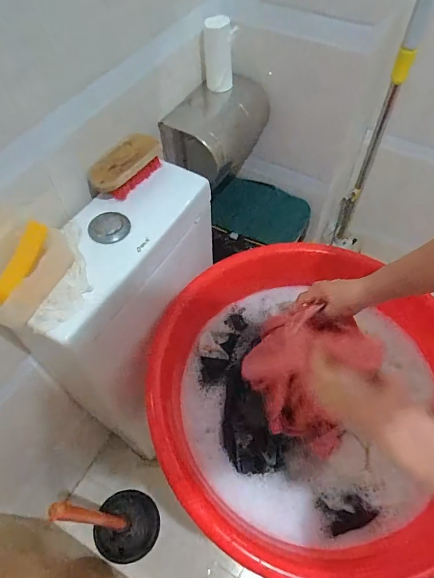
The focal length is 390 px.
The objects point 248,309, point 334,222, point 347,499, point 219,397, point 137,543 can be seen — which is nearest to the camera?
point 347,499

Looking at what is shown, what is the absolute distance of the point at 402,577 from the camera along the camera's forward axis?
1.484ft

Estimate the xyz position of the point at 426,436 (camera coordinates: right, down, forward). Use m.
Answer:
(0.173, 0.122, 0.311)

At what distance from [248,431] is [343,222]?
689 mm

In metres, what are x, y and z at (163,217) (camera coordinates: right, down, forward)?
(-0.078, -0.105, 0.578)

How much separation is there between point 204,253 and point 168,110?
284 mm

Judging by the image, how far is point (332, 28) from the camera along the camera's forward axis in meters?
0.728

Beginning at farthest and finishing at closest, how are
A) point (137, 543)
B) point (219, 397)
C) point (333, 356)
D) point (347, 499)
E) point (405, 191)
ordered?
point (405, 191) → point (137, 543) → point (219, 397) → point (347, 499) → point (333, 356)

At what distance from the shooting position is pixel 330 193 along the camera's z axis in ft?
3.150

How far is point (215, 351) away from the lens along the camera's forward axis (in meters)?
0.694

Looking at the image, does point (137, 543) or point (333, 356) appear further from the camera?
point (137, 543)

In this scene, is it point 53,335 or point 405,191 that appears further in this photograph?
point 405,191

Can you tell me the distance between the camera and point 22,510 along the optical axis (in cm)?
87.7

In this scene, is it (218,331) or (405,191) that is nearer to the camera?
(218,331)

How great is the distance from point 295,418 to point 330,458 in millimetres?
94

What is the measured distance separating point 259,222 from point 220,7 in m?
0.436

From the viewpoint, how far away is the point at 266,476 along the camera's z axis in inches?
22.71

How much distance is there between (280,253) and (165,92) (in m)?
0.348

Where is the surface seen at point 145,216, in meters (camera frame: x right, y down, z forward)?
(-0.105, -0.106, 0.573)

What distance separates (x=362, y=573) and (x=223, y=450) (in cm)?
23.9

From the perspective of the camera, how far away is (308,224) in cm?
98.2

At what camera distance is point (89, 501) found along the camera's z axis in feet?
3.155

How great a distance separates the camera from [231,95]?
29.04 inches
